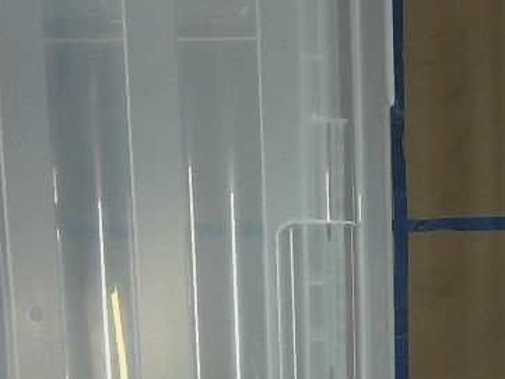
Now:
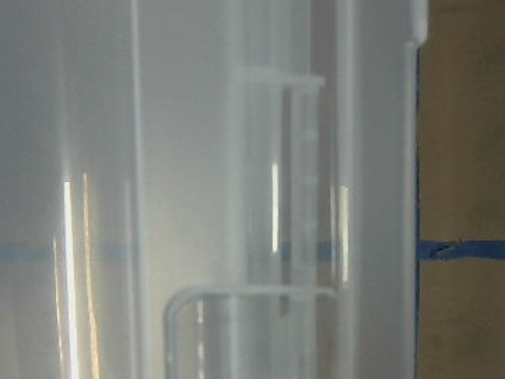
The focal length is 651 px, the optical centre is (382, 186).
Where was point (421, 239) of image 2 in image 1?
[408, 219]
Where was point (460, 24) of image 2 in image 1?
[431, 73]
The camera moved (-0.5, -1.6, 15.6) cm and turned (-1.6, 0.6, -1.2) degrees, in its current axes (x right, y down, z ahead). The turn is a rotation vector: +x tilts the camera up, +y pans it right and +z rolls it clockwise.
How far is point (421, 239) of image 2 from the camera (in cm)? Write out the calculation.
Same point in image 1: (408, 219)
Lens distortion: small
With the camera's turn undone = (408, 219) rotated by (1.6, -0.6, 1.2) degrees = (401, 201)
Parallax in y = 201 - 239 = -38 px
Pixels from centre = 201 - 186 = 15 px
Depth = (focal length * move down - pixels from centre * move ahead) / parallax = (651 * (-1.6) - 15 * 15.6) / (-38) = (-1041.6 - 234) / (-38) = -1275.6 / (-38) = 33.6 cm
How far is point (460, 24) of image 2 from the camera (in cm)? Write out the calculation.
Same point in image 1: (431, 73)
Lens distortion: small
With the camera's turn undone = (431, 73) rotated by (1.6, -0.6, 1.2) degrees = (427, 55)
Parallax in x = 427 - 460 = -33 px
Pixels from centre = 427 - 382 = 45 px
Depth = (focal length * move right - pixels from centre * move ahead) / parallax = (651 * (-0.5) - 45 * 15.6) / (-33) = (-325.5 - 702) / (-33) = -1027.5 / (-33) = 31.1 cm
